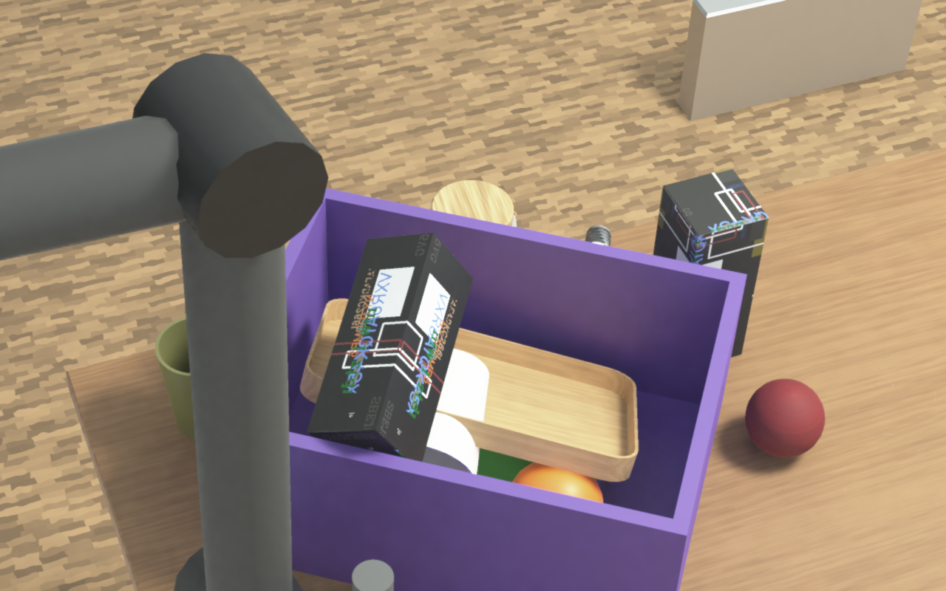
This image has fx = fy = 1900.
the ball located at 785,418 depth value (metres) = 1.71
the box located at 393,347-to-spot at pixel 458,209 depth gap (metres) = 0.25
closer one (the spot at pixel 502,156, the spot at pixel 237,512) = spot at pixel 237,512
